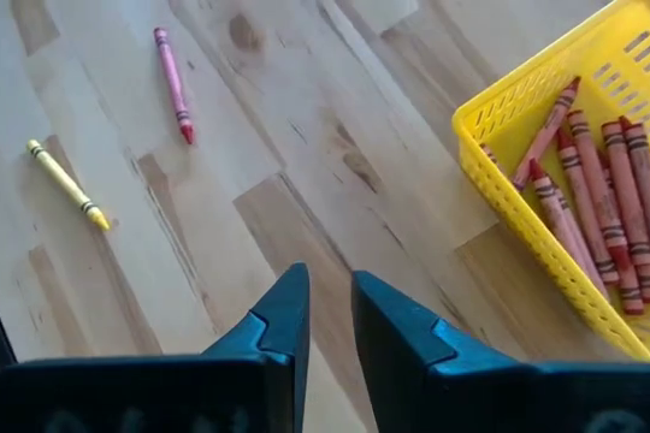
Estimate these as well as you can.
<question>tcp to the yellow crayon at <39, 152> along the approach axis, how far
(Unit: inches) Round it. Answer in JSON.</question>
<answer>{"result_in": 7}</answer>
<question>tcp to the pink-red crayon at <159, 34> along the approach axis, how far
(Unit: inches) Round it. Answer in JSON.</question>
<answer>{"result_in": 8}</answer>
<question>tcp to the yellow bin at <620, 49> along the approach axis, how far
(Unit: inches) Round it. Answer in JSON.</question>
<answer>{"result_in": 5}</answer>
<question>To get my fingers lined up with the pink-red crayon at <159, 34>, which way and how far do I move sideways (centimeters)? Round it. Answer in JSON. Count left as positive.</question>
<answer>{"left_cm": 12}</answer>
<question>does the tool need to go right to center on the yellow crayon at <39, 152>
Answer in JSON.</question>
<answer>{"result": false}</answer>
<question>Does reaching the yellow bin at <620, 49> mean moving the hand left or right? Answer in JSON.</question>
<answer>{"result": "right"}</answer>
